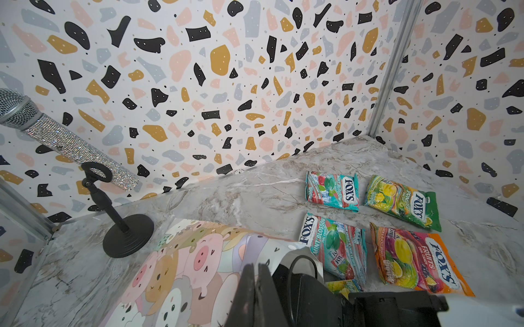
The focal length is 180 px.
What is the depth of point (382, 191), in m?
0.50
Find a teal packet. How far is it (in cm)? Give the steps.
Location: (332, 190)
Endpoints: (305, 189), (358, 193)
Apparent size = sqrt((358 - 305)^2 + (193 - 189)^2) = 53 px
Real size ≈ 14.6 cm
Depth = focal length * real size / apparent size = 180 * 14.6 / 53 = 49.6 cm
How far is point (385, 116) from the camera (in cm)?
75.8
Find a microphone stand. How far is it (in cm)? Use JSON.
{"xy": [128, 235], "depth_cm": 45.8}
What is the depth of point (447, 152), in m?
0.60
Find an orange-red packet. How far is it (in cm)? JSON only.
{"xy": [415, 263], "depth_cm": 35.8}
